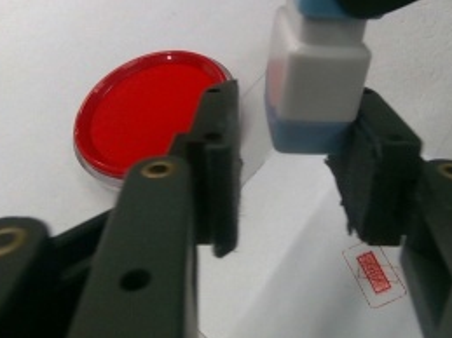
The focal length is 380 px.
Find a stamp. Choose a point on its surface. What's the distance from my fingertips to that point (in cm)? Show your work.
Where the fingertips would meet: at (276, 133), depth: about 10.8 cm
Stamp: at (379, 281), depth: about 13.0 cm
Forward = object depth - fingertip depth = 13.0 - 10.8 = 2.2 cm
Right of the fingertips: about 3.6 cm
Down from the fingertips: about 5.0 cm
Straight-line distance = sqrt(forward^2 + right^2 + down^2) = sqrt(2.2^2 + 3.6^2 + 5.0^2) = 6.5 cm
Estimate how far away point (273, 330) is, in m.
0.127
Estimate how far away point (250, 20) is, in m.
0.227
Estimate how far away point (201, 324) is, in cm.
13.2
